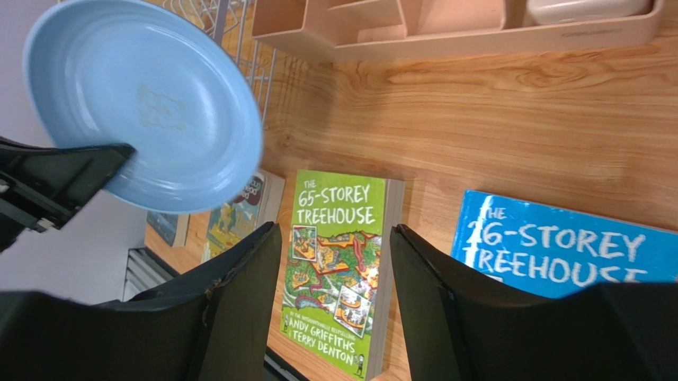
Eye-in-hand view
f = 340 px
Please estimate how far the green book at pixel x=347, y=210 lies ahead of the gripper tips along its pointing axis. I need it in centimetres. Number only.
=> 12.0
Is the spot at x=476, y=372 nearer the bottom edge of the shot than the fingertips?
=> yes
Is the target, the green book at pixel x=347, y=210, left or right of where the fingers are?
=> right
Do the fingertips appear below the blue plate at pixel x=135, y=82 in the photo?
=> yes
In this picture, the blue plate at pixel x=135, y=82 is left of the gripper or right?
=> left
